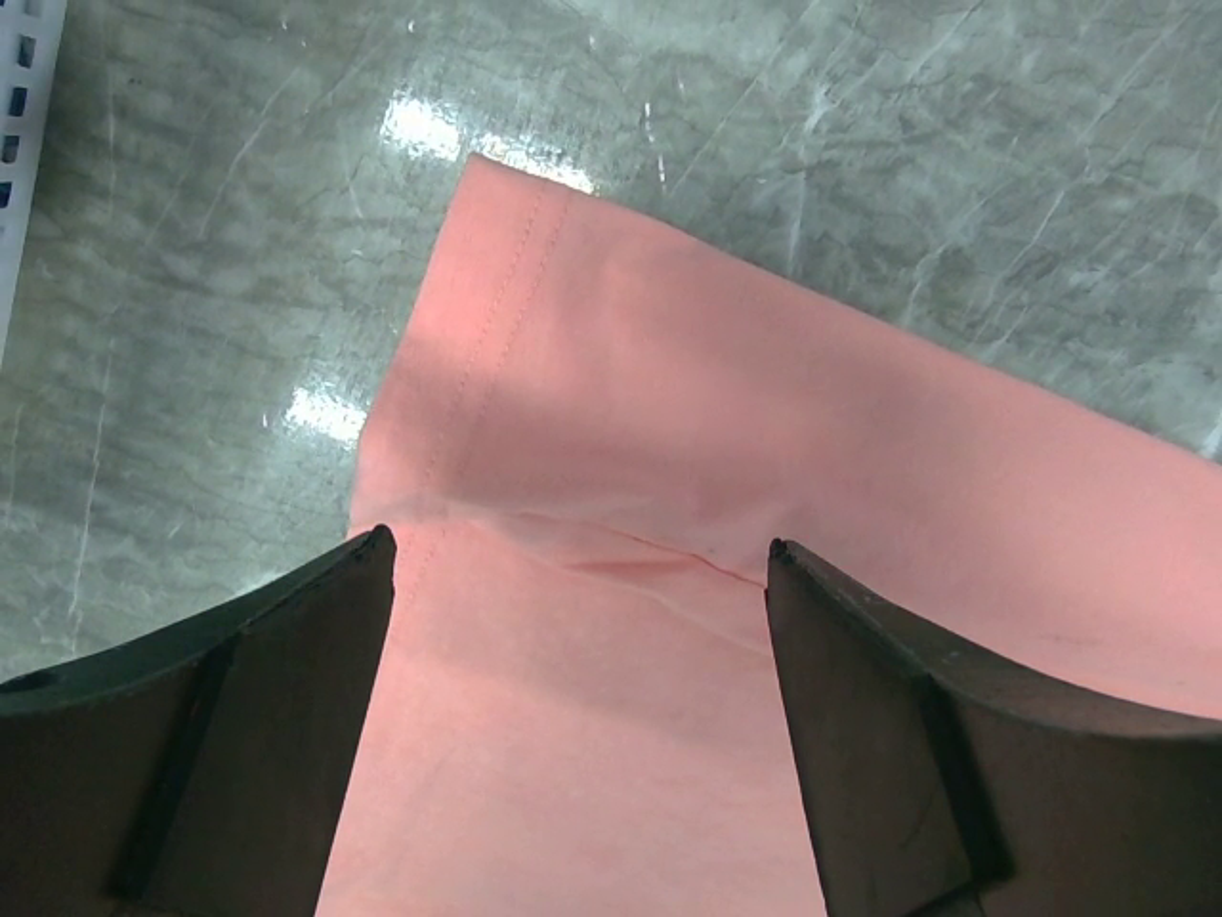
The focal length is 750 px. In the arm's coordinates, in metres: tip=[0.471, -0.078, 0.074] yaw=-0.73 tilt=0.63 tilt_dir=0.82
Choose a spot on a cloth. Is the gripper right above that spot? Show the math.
Cloth: at (617, 405)
Spot straight below the gripper: (585, 474)
Gap right in the picture ≈ 0.009 m
Gap up in the picture ≈ 0.019 m
Picture right, in the arm's axes = (cos(yaw), sin(yaw)) = (cos(-0.73), sin(-0.73)) = (0.745, -0.667)
Picture up, in the arm's axes = (-sin(yaw), cos(yaw)) = (0.667, 0.745)
Move = gap right × picture right + gap up × picture up = 0.009 × (0.745, -0.667) + 0.019 × (0.667, 0.745) = (0.019, 0.008) m
New position = tip + move = (0.471, -0.078) + (0.019, 0.008) = (0.490, -0.070) m
Length of the move = √(0.019² + 0.008²) = 0.021 m
Lined up (within 0.02 m)? 0.021 ≥ 0.02, so no
